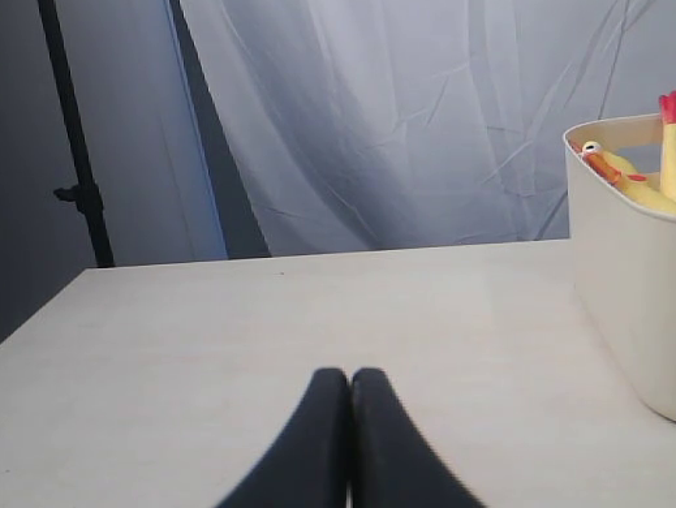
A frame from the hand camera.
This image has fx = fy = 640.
Input: Depth reading at the white curtain at (425, 89)? [cm] Number only.
Output: 86.9
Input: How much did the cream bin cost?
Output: Can't tell from the photo.
Input: Please determine how far apart pixel (655, 362) and the white curtain at (425, 89) are. [cm] Number only.
Output: 55.1
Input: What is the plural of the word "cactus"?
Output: Cacti or cactuses.
Input: Estimate depth: the black stand pole at (67, 115). [cm] Number only.
Output: 82.9
Input: the depth at pixel (17, 199)? [cm] Number only.
Output: 117.7
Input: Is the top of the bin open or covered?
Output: It's open.
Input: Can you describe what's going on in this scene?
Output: A dark two-fingered gripper points out over a mostly bare, pale tabletop. At the right edge stands a cream-coloured bin with yellow rubber-chicken-like toys in it. Behind the table hang pale, wrinkled sheets, with a black pole on the left.
